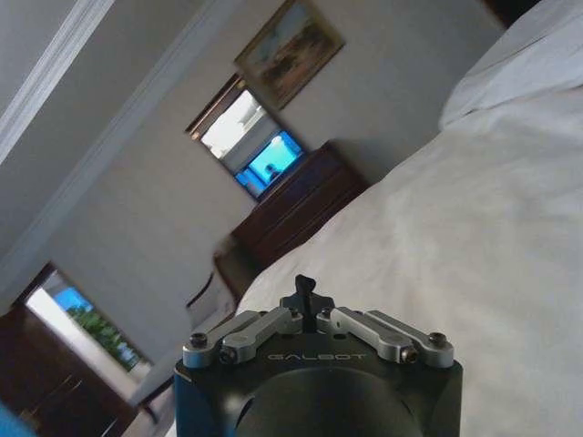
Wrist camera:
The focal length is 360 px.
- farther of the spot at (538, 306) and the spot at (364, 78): The spot at (364, 78)
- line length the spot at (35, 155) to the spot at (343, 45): 9 feet
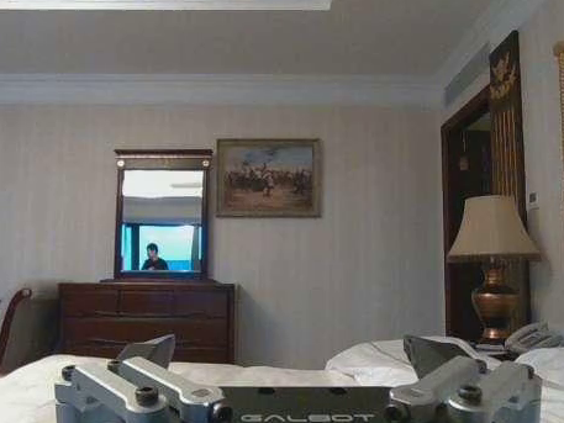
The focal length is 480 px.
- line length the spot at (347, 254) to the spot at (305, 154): 3 feet
